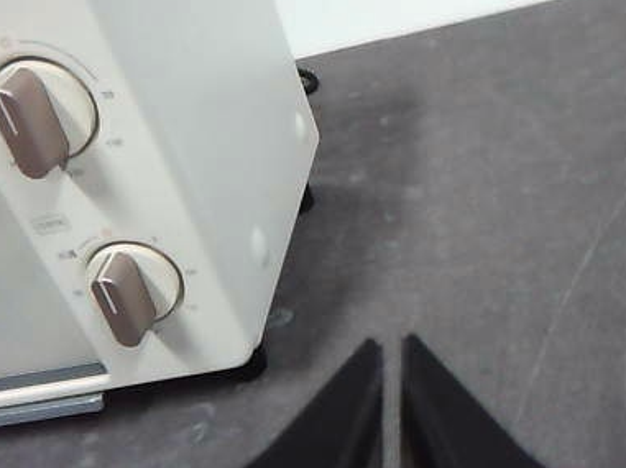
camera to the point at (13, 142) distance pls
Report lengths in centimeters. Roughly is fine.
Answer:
The point at (13, 142) sits about 25 cm away.
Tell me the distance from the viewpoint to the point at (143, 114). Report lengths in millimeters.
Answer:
258 mm from the camera.
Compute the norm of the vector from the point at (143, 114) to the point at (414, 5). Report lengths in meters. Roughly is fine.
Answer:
roughly 0.50 m
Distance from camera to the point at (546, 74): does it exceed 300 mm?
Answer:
yes
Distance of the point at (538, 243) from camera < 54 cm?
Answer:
yes
